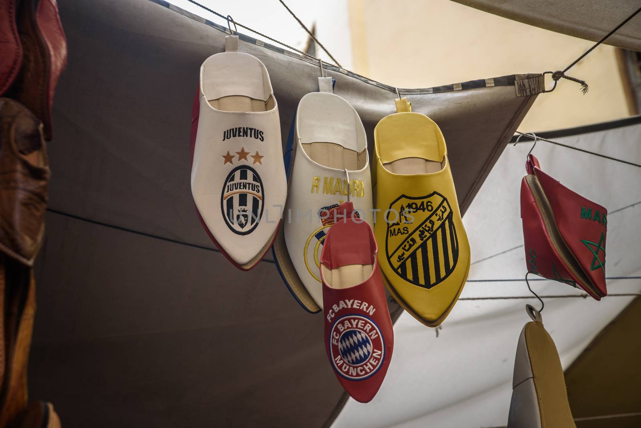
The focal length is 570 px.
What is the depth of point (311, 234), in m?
0.72
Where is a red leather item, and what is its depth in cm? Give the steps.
Position in the image: (355, 310)
Edge pixels: (345, 202), (365, 400)
Span in the image = √((365 - 345)² + (400 - 202)²) = 199 px
True span ≈ 21.4 cm
Distance = focal length · true span / span in the image = 570 · 21.4 / 199 = 61.3 cm
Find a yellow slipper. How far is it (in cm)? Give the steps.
Position in the image: (418, 217)
Edge pixels: (402, 100), (433, 325)
Span in the image = √((433 - 402)² + (325 - 100)²) = 227 px
True span ≈ 29.3 cm
Distance = focal length · true span / span in the image = 570 · 29.3 / 227 = 73.6 cm
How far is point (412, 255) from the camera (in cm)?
71.2
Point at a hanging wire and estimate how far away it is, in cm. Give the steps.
Position in the image: (535, 293)
Edge pixels: (525, 274), (542, 311)
Span in the image = √((542 - 525)² + (311 - 274)²) = 41 px
True span ≈ 6.3 cm
Distance = focal length · true span / span in the image = 570 · 6.3 / 41 = 87.6 cm
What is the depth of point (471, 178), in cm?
109.2
